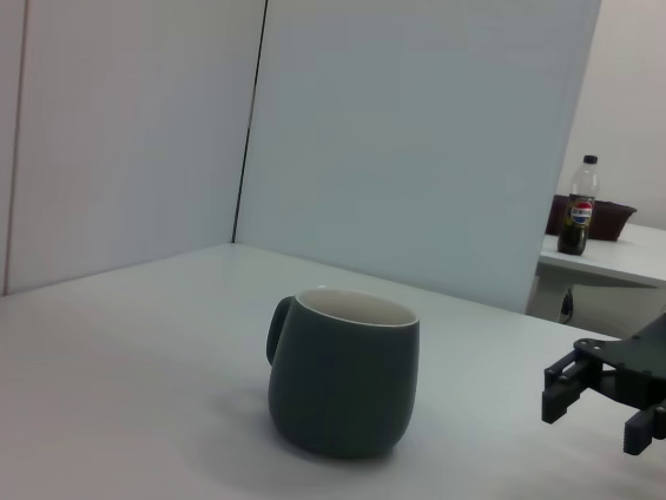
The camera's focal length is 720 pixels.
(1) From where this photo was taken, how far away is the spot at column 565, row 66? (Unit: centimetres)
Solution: 81.9 cm.
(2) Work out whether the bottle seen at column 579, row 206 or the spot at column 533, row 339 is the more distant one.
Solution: The bottle seen at column 579, row 206.
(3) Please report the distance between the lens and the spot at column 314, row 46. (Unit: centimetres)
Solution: 91.4 cm.
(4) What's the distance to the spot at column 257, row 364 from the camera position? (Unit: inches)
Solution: 22.2 in.
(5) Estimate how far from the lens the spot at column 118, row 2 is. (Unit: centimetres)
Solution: 66.5 cm.
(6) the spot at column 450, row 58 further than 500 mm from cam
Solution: Yes.
